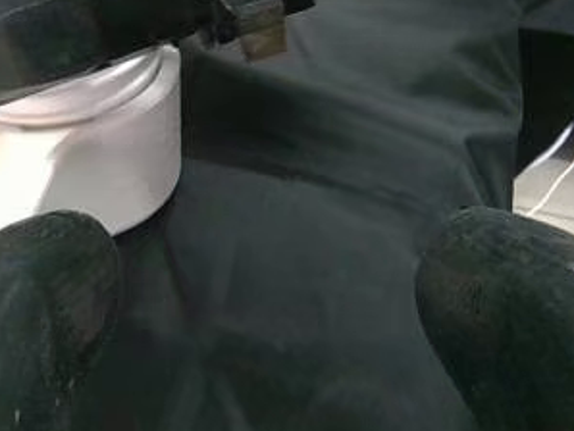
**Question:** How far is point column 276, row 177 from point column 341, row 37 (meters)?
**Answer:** 0.069 meters

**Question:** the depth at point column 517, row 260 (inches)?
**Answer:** 3.2 inches

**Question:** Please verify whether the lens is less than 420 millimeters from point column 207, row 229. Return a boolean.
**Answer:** true

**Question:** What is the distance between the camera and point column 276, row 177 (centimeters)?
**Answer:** 19.2 centimeters

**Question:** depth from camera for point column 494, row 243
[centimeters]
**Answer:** 8.6 centimeters

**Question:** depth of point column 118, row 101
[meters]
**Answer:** 0.146 meters

